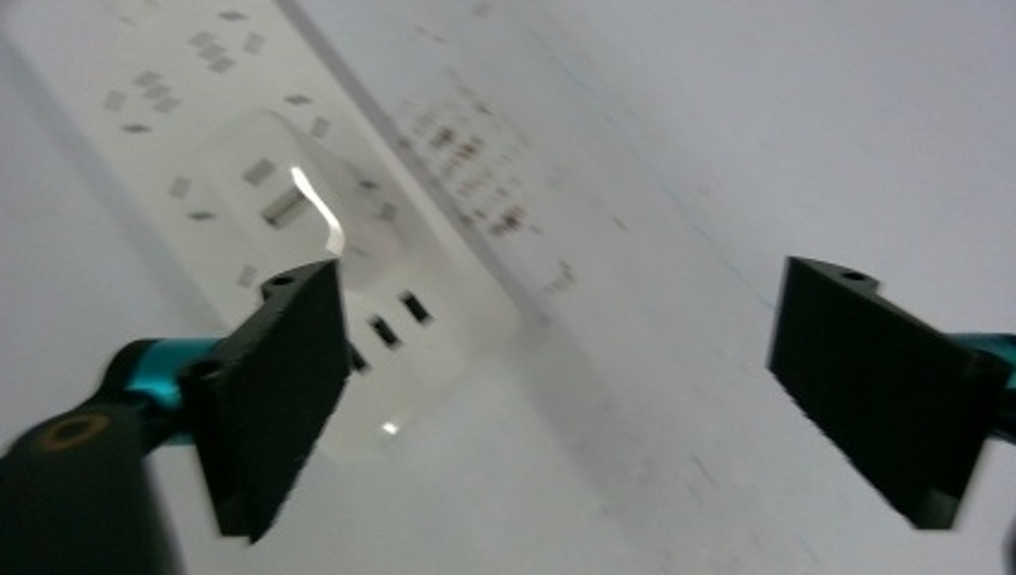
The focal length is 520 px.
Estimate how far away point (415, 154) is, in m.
0.22
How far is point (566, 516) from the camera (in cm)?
20.8
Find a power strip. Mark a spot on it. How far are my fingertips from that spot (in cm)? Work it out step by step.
Where the fingertips would meet: at (548, 327), depth ≈ 11.2 cm
Power strip: at (192, 85), depth ≈ 19.1 cm
Forward = object depth - fingertip depth = 19.1 - 11.2 = 7.9 cm
Right of the fingertips ≈ -12.5 cm
Down from the fingertips ≈ -8.4 cm
Distance = sqrt(forward^2 + right^2 + down^2) = sqrt(7.9^2 + (-12.5)^2 + (-8.4)^2) = 17.0 cm
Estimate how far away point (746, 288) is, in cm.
21.7
